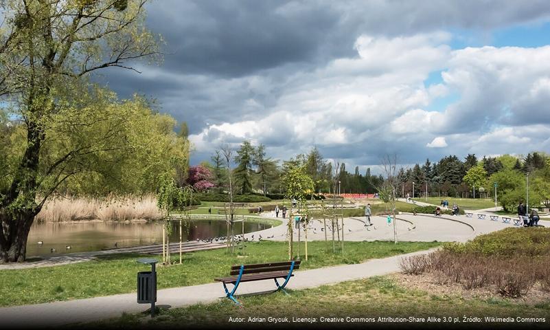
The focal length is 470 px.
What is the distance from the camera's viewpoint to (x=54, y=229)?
3241 centimetres

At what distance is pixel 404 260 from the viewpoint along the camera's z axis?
12.5m

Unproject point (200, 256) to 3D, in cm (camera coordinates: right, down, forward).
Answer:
(-286, 350, 1822)

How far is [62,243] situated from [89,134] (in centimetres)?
1070

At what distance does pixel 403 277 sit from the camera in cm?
1108

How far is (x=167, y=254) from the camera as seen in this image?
1452 centimetres

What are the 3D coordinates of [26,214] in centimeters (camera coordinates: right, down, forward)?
(-934, 187, 1777)

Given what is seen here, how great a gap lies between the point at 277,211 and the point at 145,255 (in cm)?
3217

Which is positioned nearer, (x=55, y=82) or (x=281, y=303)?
(x=281, y=303)

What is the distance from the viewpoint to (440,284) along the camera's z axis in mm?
10094

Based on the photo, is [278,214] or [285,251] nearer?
[285,251]

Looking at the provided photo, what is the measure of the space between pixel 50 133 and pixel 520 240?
52.3 feet

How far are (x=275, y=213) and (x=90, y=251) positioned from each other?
33343mm

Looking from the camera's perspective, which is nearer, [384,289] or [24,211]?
[384,289]

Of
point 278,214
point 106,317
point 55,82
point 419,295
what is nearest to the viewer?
point 106,317

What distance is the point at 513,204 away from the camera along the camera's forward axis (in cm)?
4934

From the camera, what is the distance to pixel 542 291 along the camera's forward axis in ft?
31.1

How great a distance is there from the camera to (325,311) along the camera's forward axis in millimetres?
7625

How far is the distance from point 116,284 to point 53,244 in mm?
16461

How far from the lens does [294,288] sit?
10008mm

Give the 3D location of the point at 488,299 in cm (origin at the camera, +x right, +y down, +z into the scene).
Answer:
(395, 249, 876)

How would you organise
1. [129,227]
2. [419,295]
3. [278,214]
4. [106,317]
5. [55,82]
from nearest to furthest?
[106,317] < [419,295] < [55,82] < [129,227] < [278,214]

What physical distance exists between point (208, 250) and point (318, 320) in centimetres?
1508
